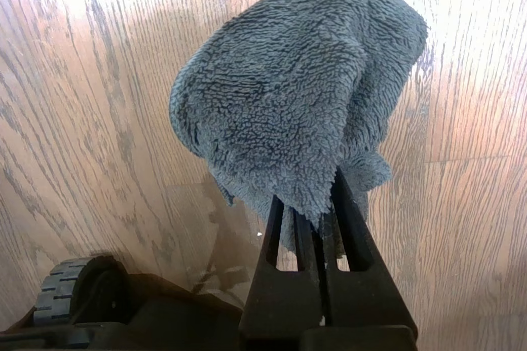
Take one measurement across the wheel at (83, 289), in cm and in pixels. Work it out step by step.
Physical size: about 12.6 cm
Edge pixels: (40, 292), (126, 287)
Apparent size = sqrt((126 - 40)^2 + (292 - 287)^2) = 86 px
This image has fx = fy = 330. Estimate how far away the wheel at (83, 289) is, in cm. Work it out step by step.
Distance = focal length * physical size / apparent size = 330 * 12.6 / 86 = 48.3 cm
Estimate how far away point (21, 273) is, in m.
0.550
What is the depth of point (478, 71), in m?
0.419
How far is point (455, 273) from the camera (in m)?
0.539
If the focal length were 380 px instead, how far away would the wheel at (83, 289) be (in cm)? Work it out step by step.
Distance = focal length * physical size / apparent size = 380 * 12.6 / 86 = 55.7 cm
